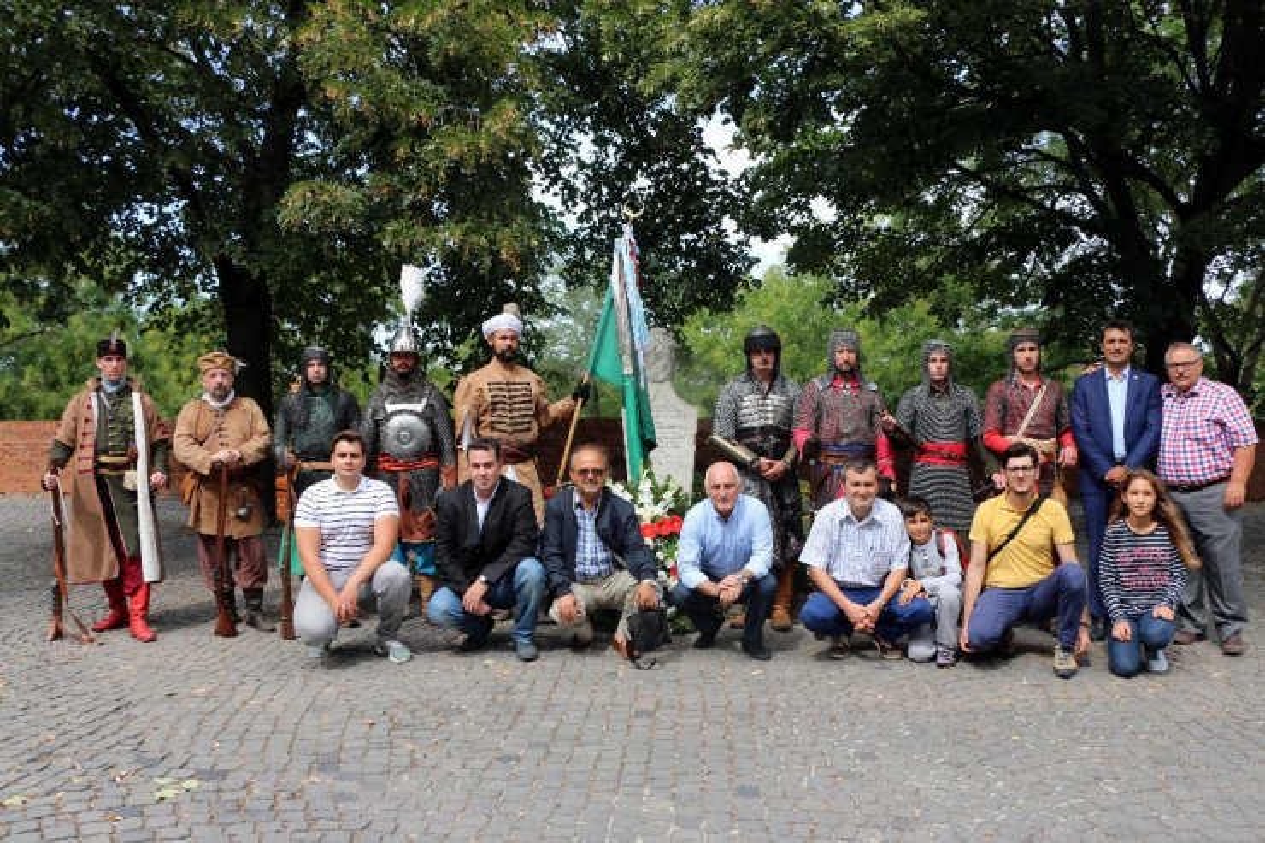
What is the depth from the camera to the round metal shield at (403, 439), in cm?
789.5
